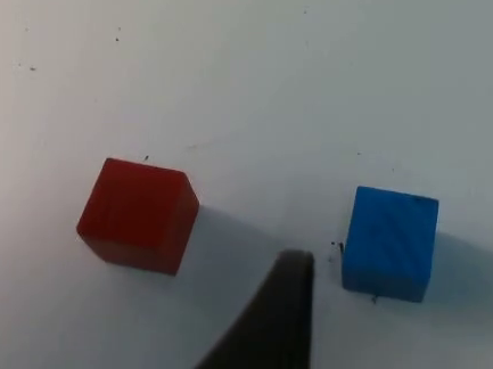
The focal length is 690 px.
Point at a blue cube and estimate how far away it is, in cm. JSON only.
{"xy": [391, 238], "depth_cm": 39.1}
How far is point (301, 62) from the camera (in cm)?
51.7
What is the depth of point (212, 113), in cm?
49.4
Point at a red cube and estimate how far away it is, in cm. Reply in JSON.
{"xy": [140, 212], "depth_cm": 40.1}
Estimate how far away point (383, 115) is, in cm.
49.2
